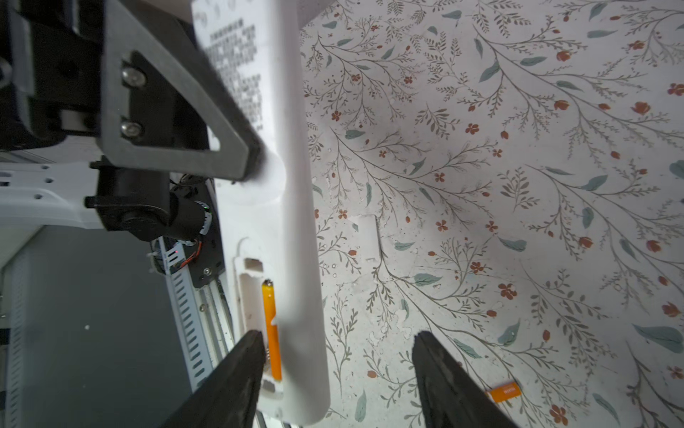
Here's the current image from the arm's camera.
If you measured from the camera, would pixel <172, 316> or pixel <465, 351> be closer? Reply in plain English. Looking at pixel <172, 316> and pixel <465, 351>, the camera sits closer to pixel <465, 351>.
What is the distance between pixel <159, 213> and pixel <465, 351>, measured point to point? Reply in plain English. Between pixel <159, 213> and pixel <465, 351>, the distance is 16 in.
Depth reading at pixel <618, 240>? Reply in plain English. The distance from the camera to pixel <618, 240> is 10 in.
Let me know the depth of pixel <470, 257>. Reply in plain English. The estimated depth of pixel <470, 257> from the camera is 11 in.
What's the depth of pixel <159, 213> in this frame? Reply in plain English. Measured from the camera, pixel <159, 213> is 12 in away.
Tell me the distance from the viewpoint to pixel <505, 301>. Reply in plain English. In this image, the depth of pixel <505, 301> is roughly 10 in.
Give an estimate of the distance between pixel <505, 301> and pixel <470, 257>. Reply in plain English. Straight-line distance, pixel <505, 301> to pixel <470, 257>: 2 in.
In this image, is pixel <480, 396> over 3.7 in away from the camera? No
